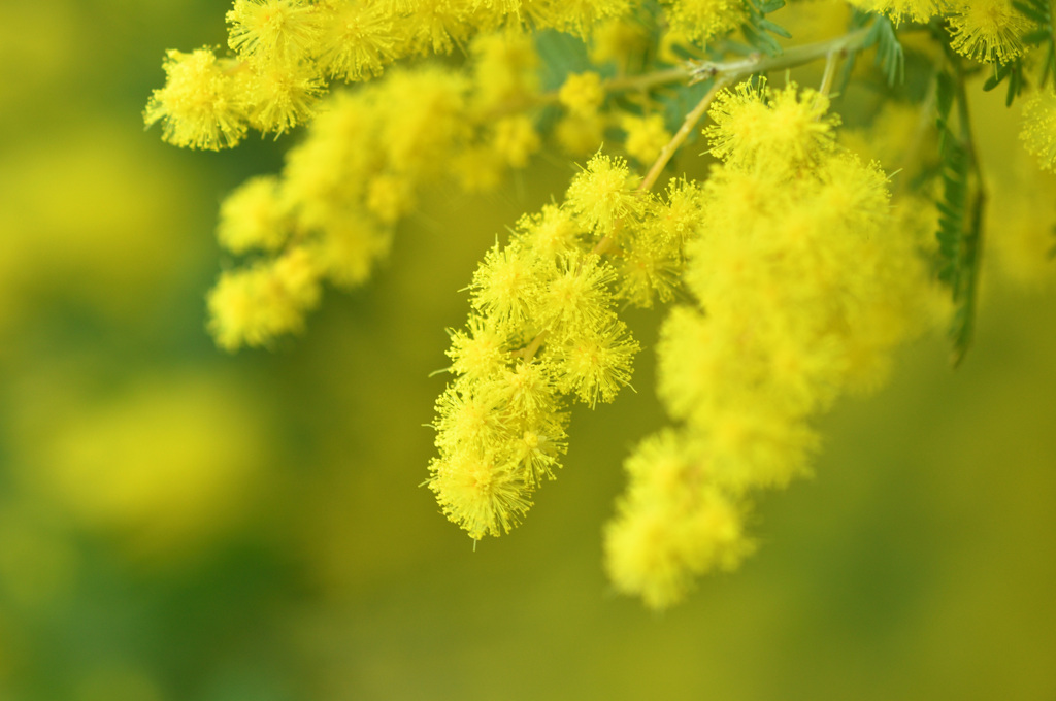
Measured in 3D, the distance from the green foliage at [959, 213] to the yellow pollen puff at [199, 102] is 67 millimeters.
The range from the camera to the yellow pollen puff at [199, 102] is 73 millimeters.
